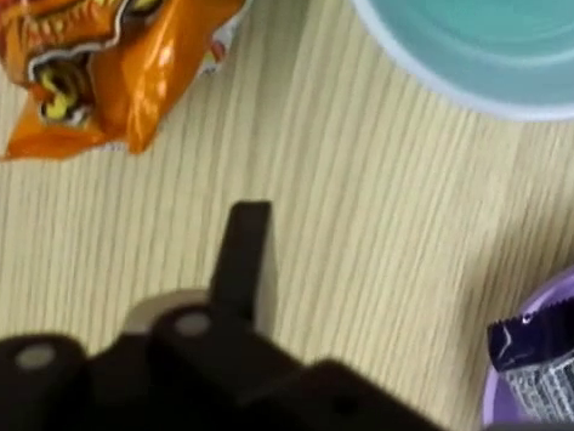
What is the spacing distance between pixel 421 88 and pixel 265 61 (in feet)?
0.18

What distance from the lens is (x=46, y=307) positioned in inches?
13.91

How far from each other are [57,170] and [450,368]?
168mm

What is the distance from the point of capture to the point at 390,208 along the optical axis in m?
0.33

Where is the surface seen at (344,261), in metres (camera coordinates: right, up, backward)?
(0.022, -0.017, -0.337)

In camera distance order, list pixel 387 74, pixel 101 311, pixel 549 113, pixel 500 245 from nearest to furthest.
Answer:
pixel 549 113 < pixel 387 74 < pixel 500 245 < pixel 101 311

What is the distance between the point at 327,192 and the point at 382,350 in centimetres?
6.9

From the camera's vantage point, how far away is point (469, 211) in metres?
0.33

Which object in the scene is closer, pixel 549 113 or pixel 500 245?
pixel 549 113

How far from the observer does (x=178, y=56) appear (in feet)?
0.82

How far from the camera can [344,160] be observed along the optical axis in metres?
0.32

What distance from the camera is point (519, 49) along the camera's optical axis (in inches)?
8.62

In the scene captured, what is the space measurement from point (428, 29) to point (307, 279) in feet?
0.48

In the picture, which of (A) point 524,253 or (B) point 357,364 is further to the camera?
(B) point 357,364

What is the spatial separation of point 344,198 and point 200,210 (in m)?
0.05

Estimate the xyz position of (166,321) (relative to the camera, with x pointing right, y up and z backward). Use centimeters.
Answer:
(-1.5, -1.3, -11.6)

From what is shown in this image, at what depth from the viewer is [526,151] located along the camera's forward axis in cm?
31.5

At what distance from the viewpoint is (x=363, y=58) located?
12.11 inches

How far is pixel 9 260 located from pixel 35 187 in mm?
32

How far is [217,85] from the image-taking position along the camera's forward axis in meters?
0.32

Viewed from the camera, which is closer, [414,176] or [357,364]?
[414,176]

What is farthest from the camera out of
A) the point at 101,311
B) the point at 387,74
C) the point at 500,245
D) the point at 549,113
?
the point at 101,311

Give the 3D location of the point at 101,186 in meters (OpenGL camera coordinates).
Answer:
(-0.068, 0.011, -0.333)
